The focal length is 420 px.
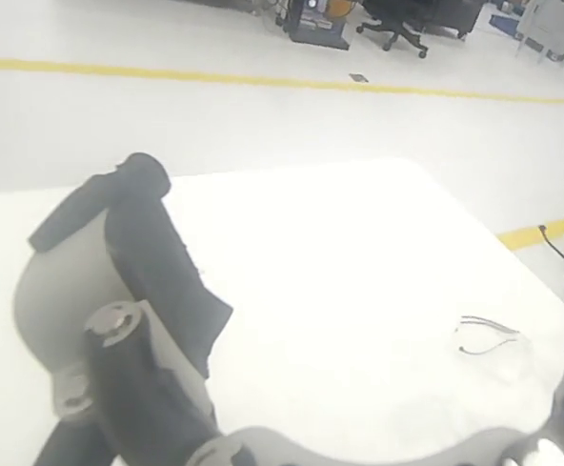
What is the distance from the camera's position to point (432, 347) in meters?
0.50

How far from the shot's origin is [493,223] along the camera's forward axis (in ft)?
6.16

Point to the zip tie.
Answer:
(494, 325)

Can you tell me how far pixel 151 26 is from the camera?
2.75m

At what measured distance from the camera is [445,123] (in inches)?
103.53

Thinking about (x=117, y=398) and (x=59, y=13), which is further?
(x=59, y=13)

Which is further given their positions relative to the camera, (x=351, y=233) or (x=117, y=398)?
(x=351, y=233)

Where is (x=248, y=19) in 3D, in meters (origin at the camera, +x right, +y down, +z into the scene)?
(-0.215, -1.626, 3.204)

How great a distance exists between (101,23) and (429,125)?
1996 mm

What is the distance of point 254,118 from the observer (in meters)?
2.18

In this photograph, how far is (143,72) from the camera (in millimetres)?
2295

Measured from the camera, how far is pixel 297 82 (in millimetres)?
2603

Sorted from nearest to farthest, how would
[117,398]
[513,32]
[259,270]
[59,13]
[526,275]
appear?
[117,398]
[259,270]
[526,275]
[59,13]
[513,32]

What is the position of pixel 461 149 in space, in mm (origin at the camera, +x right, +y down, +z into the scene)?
(1129, -522, 2407)

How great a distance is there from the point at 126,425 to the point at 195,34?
304.1 centimetres

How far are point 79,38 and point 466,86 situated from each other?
8.801 ft

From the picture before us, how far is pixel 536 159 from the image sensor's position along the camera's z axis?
98.38 inches

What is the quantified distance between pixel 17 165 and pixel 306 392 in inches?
61.10
